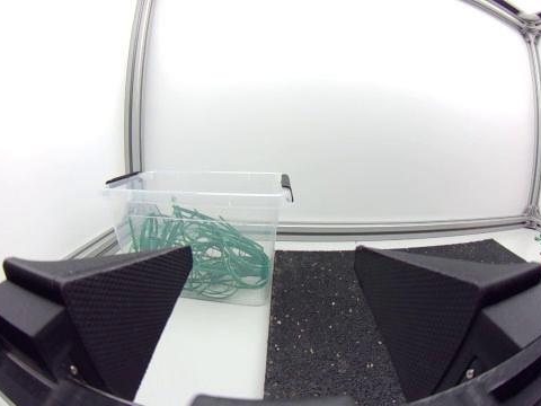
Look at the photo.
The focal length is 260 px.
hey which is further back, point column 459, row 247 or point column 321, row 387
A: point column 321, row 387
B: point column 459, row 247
B: point column 459, row 247
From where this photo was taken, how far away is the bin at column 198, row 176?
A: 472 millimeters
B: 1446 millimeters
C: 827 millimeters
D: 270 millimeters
A: 472 millimeters
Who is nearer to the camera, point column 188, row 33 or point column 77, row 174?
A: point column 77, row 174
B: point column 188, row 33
A: point column 77, row 174
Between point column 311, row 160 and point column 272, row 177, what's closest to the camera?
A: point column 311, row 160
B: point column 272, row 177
B: point column 272, row 177
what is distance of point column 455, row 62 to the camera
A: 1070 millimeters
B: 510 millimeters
B: 510 millimeters
